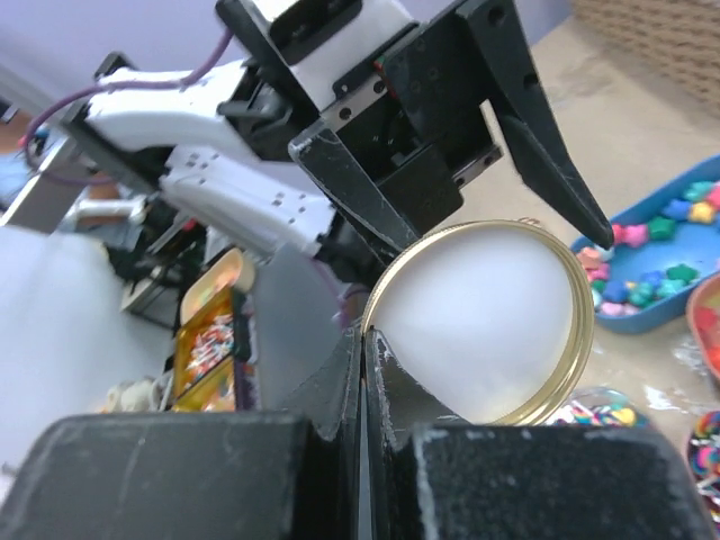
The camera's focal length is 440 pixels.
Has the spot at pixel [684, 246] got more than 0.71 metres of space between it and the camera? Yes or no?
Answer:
no
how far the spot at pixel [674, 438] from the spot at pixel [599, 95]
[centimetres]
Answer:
Roughly 42.1 centimetres.
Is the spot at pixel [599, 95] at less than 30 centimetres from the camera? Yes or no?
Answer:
no
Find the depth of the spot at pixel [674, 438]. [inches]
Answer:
13.8 inches from the camera.
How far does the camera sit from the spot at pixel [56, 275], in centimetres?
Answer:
About 207.7 centimetres from the camera.
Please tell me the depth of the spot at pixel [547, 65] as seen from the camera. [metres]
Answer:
The spot at pixel [547, 65] sits about 0.646 metres away.
